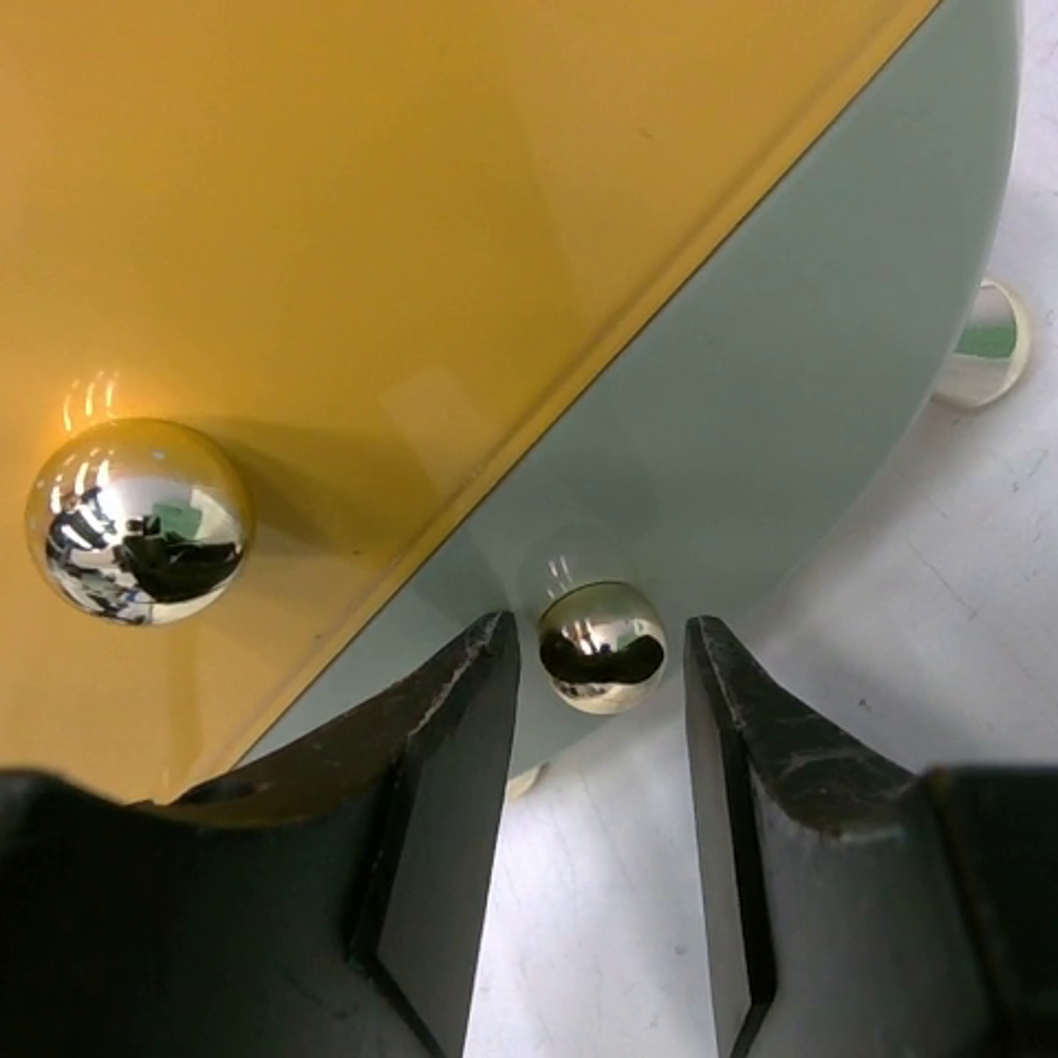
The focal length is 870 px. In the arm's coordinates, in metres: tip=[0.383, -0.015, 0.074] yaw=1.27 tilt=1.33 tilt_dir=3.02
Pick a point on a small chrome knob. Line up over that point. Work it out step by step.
Small chrome knob: pixel (139, 516)
Where the gripper would land: (598, 634)
Offset right in the picture ≈ 0.002 m
Offset up in the picture ≈ -0.006 m, ignoring height (the point only appears above the landing spot because of the viewpoint)
Picture right, in the arm's axes = (cos(yaw), sin(yaw)) = (cos(1.27), sin(1.27)) = (0.296, 0.955)
Picture up, in the arm's axes = (-sin(yaw), cos(yaw)) = (-0.955, 0.296)
Move = offset right · picture right + offset up · picture up = 0.002 · (0.296, 0.955) + (-0.006) · (-0.955, 0.296) = (0.006, 0.000) m
New position = tip + move = (0.383, -0.015) + (0.006, 0.000) = (0.389, -0.015) m
Distance to move = √(0.006² + 0.000²) = 0.006 m
Already lined up (within 0.02 m)? 0.006 < 0.02, so yes
